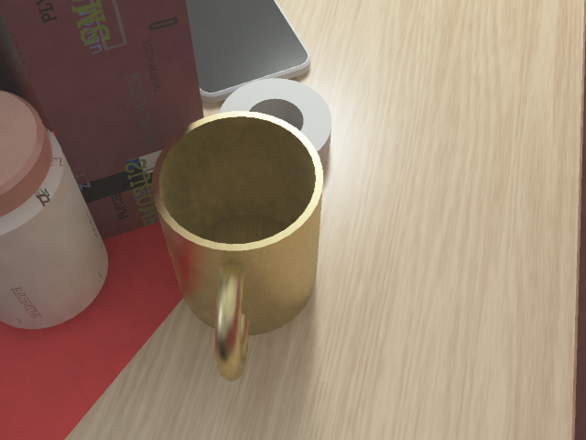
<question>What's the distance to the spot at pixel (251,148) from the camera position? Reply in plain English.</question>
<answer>Maybe 32.1cm.</answer>
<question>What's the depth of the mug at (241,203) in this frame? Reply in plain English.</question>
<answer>The mug at (241,203) sits about 36.0cm away.</answer>
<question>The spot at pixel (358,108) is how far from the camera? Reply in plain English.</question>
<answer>That's 41.5cm.</answer>
